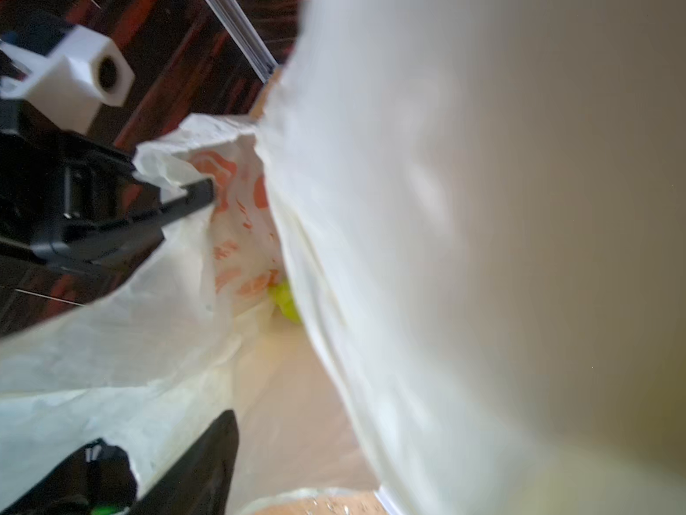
Of the surface at (63, 37) and the surface at (35, 146), which lies nearer to the camera? -> the surface at (35, 146)
Tell me the distance from the viewpoint to the surface at (102, 225). -> 6.5 inches
What's the as-the-crow-flies distance from the surface at (63, 37) to the surface at (103, 203)? -> 3.9 inches
